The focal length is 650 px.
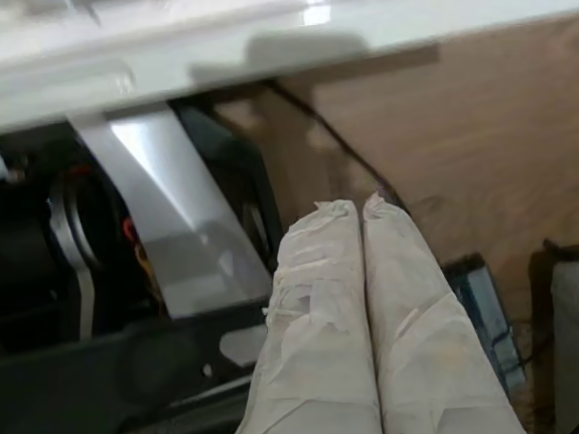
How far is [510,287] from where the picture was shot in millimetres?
933

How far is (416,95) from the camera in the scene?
33.48 inches

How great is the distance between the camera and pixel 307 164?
0.885 metres

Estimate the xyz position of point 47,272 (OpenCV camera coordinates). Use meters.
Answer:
(-0.258, 0.060, 0.696)

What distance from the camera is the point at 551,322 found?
936 mm

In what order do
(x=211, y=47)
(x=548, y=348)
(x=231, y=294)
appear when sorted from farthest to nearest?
1. (x=548, y=348)
2. (x=231, y=294)
3. (x=211, y=47)

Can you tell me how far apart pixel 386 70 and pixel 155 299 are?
16.07 inches

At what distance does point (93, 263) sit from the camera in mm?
696

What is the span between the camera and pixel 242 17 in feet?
0.875

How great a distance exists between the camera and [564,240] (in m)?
0.908

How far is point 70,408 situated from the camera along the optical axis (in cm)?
28.9

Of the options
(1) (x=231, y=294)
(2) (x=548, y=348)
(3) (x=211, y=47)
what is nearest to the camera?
(3) (x=211, y=47)

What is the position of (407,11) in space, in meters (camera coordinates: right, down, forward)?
(0.044, -0.076, 0.245)

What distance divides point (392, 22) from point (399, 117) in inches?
24.74

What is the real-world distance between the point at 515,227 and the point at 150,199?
20.82 inches

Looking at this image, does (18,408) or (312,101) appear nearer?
(18,408)

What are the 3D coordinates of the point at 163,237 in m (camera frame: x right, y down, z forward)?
(-0.123, 0.020, 0.638)

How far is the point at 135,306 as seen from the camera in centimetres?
71.1

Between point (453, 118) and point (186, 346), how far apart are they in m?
0.658

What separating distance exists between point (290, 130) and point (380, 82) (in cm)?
13.1

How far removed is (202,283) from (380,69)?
1.230 feet

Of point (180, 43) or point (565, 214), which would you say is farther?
point (565, 214)

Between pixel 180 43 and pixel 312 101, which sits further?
pixel 312 101
